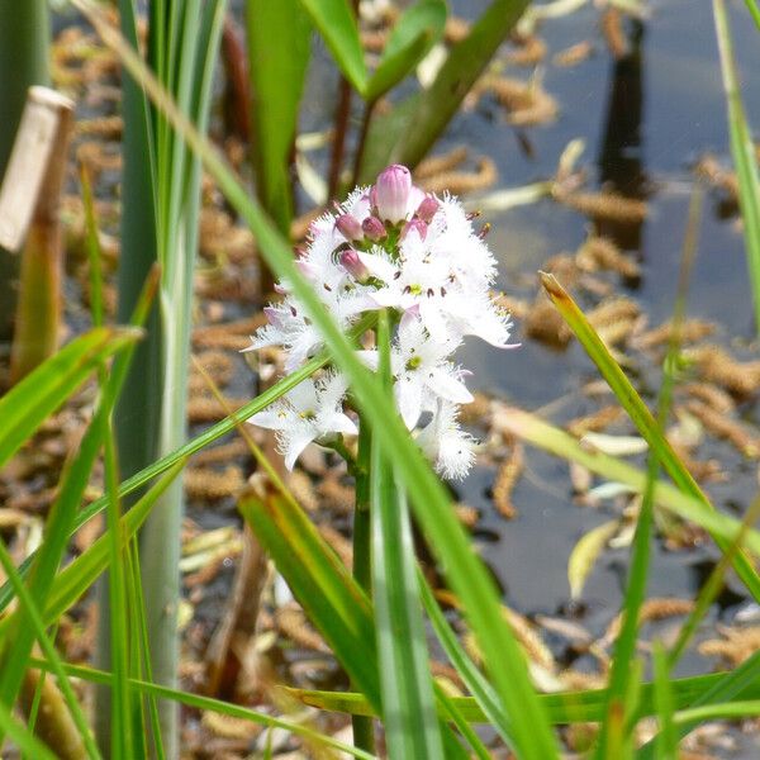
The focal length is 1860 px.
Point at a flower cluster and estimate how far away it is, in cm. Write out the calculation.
Pixel: (422, 302)
Endpoints: (356, 431), (419, 190)
Apparent size = √((419 − 356)² + (431 − 190)²) = 249 px
Actual size ≈ 7.2 cm
Distance from the camera = focal length × actual size ÷ apparent size = 1860 × 7.2 ÷ 249 = 53.8 cm
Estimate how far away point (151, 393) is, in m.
0.62
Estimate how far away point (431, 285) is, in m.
0.53
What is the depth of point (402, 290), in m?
0.52
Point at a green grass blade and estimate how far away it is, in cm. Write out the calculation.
Pixel: (385, 431)
Endpoints: (81, 0), (550, 754)
Apparent size = √((550 − 81)² + (754 − 0)²) = 888 px
Actual size ≈ 19.2 cm
Distance from the camera = focal length × actual size ÷ apparent size = 1860 × 19.2 ÷ 888 = 40.2 cm
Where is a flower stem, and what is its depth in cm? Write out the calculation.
Pixel: (364, 559)
Endpoints: (361, 419), (364, 749)
Apparent size = √((364 − 361)² + (749 − 419)²) = 330 px
Actual size ≈ 9.2 cm
Distance from the camera = focal length × actual size ÷ apparent size = 1860 × 9.2 ÷ 330 = 51.9 cm
